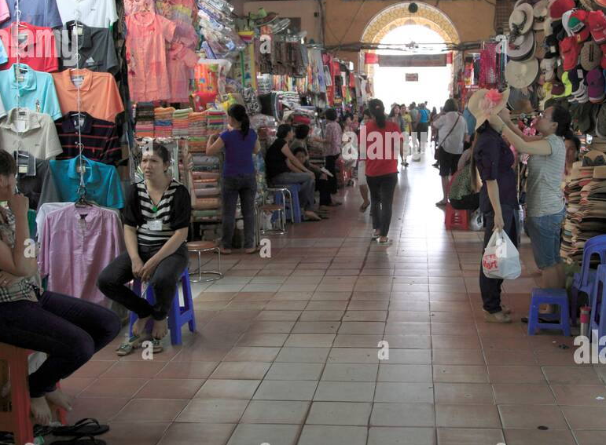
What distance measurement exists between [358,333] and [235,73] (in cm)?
472

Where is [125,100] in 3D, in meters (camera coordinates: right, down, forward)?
(-1.19, -0.83, 4.91)

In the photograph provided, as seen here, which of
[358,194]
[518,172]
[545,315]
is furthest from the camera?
[358,194]

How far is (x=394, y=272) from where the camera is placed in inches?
234

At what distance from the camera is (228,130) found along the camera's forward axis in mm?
6834

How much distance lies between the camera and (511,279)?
560cm

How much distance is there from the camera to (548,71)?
18.3 feet

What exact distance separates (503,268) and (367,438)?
5.27 feet

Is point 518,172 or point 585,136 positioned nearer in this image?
point 585,136

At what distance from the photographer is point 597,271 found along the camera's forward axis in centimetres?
382

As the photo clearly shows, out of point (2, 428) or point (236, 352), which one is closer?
point (2, 428)

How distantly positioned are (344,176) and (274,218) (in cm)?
453

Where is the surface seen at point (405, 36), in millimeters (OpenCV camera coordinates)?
(3676, -6724, 25102)

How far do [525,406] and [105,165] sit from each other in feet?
10.1

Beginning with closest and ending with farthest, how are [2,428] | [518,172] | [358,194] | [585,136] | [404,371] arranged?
[2,428], [404,371], [585,136], [518,172], [358,194]

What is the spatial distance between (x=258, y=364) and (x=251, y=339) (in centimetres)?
46

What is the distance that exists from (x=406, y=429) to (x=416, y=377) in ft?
2.01

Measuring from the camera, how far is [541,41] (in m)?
5.90

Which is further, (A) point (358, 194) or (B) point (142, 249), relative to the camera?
(A) point (358, 194)

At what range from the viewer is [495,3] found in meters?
20.9

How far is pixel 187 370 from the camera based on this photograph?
3816 mm

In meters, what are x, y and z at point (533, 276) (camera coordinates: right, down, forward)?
(1.80, 0.43, 5.43)

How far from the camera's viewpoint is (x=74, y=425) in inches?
122
